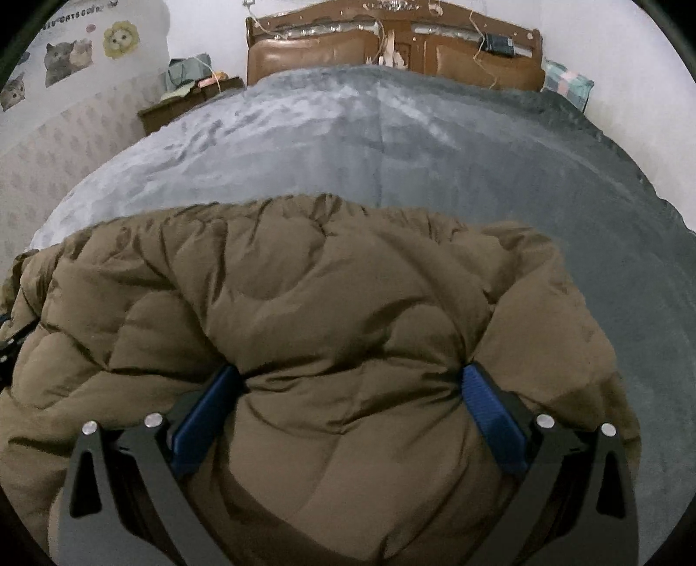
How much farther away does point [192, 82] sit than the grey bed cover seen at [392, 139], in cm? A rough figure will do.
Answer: Roughly 69 centimeters.
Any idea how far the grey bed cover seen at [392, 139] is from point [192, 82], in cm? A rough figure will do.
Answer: About 169 centimeters apart.
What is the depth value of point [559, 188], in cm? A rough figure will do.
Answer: Its depth is about 35 centimeters.
